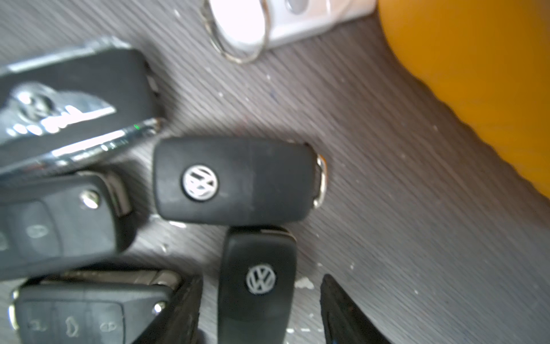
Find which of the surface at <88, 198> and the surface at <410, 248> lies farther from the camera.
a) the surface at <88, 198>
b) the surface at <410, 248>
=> b) the surface at <410, 248>
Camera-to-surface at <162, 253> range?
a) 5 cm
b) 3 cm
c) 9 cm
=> c) 9 cm
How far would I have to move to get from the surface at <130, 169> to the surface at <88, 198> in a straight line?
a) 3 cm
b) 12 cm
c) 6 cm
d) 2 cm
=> d) 2 cm
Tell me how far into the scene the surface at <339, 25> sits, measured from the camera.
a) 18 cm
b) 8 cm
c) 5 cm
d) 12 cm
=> b) 8 cm
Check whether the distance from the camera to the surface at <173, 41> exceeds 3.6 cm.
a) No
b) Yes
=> b) Yes
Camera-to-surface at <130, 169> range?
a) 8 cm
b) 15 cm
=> a) 8 cm
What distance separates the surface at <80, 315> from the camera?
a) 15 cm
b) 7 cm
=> b) 7 cm
